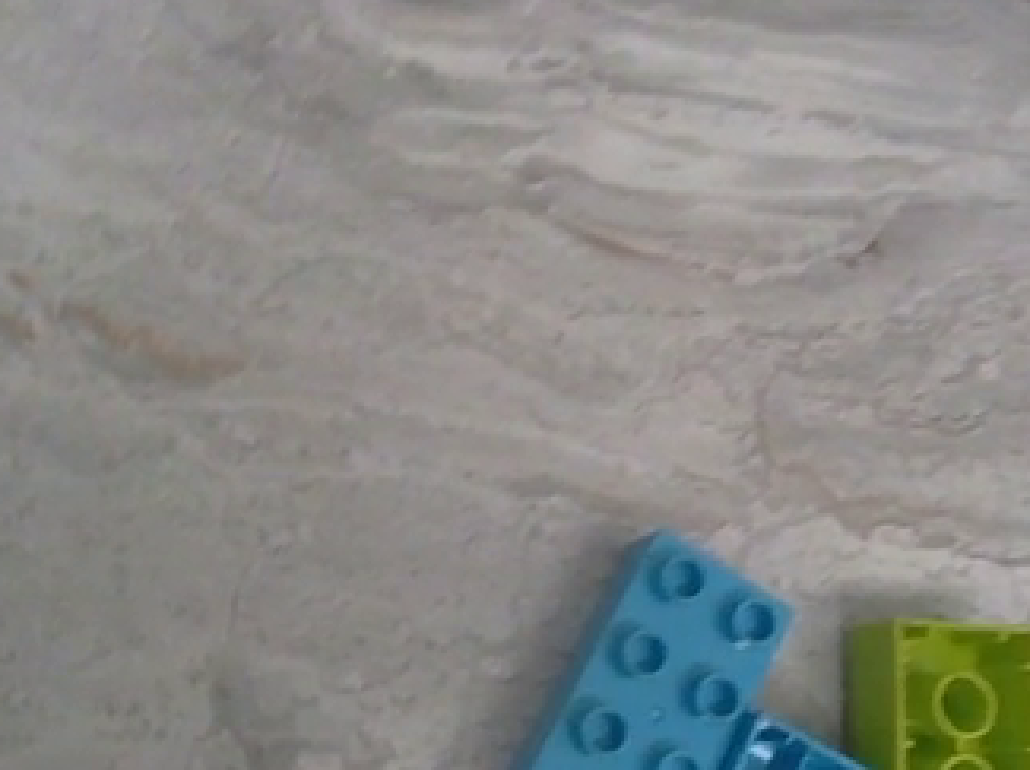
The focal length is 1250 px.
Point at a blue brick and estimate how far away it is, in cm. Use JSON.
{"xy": [648, 714], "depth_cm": 22.9}
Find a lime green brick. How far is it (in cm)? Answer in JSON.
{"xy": [946, 698], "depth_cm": 25.0}
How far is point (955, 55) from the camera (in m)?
0.30
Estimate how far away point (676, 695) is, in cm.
23.1
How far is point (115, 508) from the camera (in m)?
0.23
